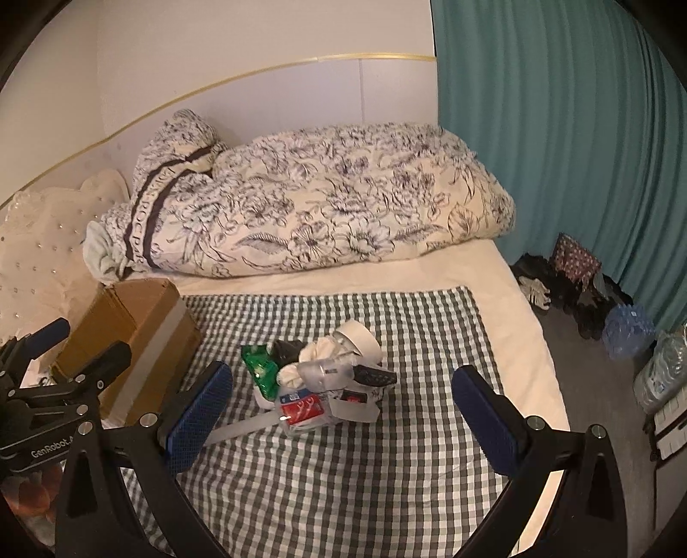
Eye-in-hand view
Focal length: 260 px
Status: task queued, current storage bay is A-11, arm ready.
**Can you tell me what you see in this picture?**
Your gripper is over a bed with a checkered cloth holding a small pile of mixed items, with an open cardboard box to the left, a floral bedcover behind and a teal curtain on the right.

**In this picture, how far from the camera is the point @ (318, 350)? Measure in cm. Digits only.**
34.9

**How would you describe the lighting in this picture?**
Dim, warm indoor light.

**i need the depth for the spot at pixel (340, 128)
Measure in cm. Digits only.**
73.7

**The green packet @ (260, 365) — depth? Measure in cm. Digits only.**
33.6

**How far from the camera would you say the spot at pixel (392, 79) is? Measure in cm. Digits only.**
85.5

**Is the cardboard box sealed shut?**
No, the cardboard box is open.

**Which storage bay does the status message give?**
The status message gives storage bay A-11.

